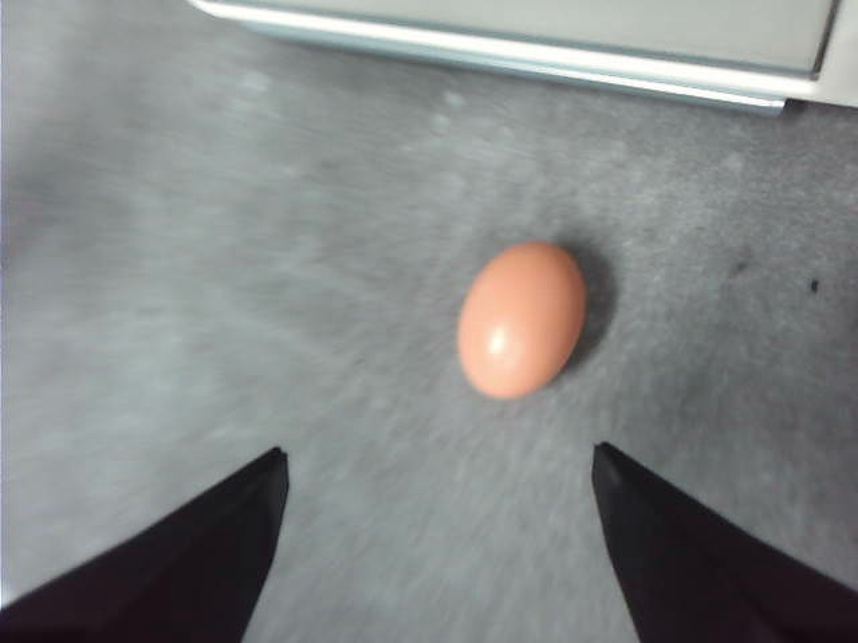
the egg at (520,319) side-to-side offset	Right by 3 centimeters.
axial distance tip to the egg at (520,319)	9 centimeters.
